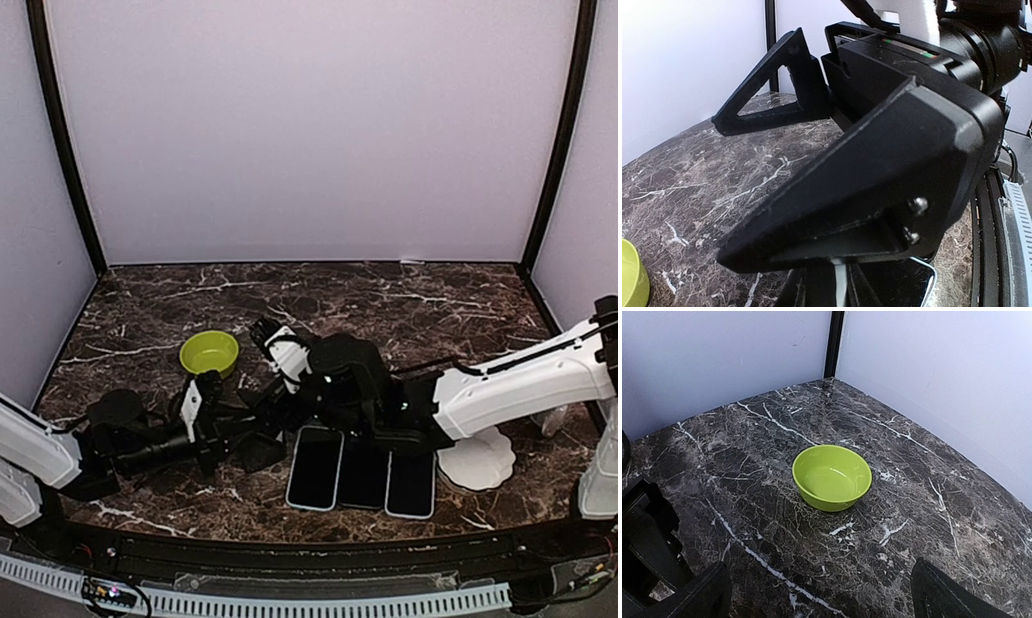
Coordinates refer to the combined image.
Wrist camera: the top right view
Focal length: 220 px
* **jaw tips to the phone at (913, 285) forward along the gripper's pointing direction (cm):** 5.4
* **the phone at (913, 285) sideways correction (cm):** 9.3 to the right
